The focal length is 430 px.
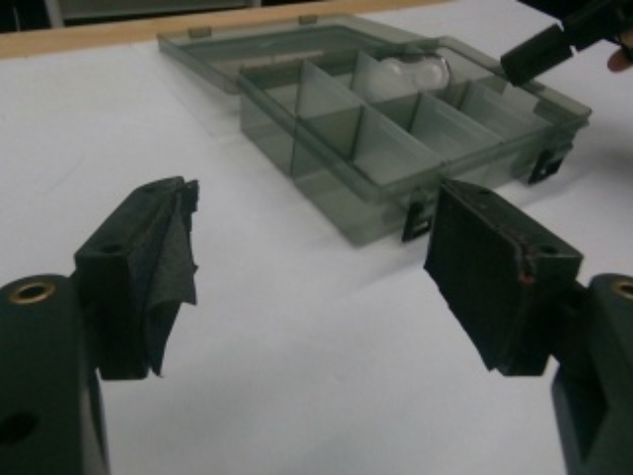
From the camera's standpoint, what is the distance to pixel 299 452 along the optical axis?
149 millimetres

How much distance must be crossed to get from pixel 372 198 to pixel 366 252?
37mm

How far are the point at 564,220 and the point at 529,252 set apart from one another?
225mm

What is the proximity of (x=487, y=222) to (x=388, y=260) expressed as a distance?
0.135 meters

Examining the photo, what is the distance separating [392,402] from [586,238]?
17.2 cm

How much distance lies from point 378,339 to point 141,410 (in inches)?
3.91

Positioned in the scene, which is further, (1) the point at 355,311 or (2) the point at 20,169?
(2) the point at 20,169

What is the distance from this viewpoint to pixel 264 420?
0.154m

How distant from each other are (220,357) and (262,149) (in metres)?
0.145

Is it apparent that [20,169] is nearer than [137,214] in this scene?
No

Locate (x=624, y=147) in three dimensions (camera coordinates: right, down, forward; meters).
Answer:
(0.245, -0.072, 0.356)

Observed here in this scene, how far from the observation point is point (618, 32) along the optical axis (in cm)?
26.2

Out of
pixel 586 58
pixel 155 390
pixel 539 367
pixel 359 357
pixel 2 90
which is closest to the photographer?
pixel 539 367

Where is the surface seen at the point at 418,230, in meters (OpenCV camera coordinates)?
(0.053, -0.004, 0.229)

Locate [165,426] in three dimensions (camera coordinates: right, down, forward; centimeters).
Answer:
(-5.3, 6.6, 14.6)

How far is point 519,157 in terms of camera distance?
0.266 metres

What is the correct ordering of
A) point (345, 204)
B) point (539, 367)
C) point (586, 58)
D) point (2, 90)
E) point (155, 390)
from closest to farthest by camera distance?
point (539, 367)
point (155, 390)
point (345, 204)
point (2, 90)
point (586, 58)

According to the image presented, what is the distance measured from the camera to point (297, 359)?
0.174 metres

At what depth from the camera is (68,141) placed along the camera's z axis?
249mm

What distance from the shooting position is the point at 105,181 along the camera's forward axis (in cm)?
22.9

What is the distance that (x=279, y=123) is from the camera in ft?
0.769

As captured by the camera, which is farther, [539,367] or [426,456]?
[426,456]

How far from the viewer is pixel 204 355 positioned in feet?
0.551
